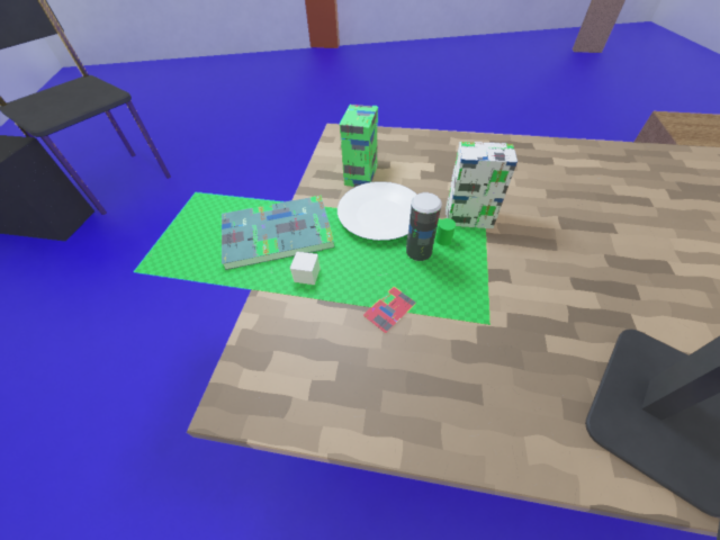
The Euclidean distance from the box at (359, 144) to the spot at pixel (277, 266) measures 0.32 m.
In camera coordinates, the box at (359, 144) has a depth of 0.76 m.
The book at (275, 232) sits 0.73 m from the camera.
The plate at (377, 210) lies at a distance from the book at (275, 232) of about 0.23 m.
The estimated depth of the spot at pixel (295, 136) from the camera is 2.23 m.
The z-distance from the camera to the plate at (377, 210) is 0.79 m.
